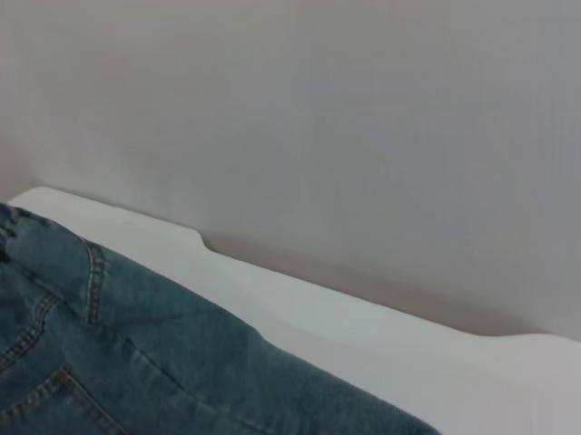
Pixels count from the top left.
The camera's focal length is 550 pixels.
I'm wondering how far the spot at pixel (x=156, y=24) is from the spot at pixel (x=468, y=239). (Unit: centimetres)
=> I'd say 30.5 cm.
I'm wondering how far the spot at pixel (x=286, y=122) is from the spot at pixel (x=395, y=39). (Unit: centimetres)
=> I'd say 12.6 cm.
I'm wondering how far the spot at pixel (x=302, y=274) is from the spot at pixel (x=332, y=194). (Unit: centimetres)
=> I'd say 12.9 cm.
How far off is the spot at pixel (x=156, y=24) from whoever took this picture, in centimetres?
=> About 46.0 cm from the camera.
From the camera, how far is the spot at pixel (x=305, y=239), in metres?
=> About 0.523 m.
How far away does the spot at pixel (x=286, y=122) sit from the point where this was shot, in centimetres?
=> About 44.1 cm from the camera.
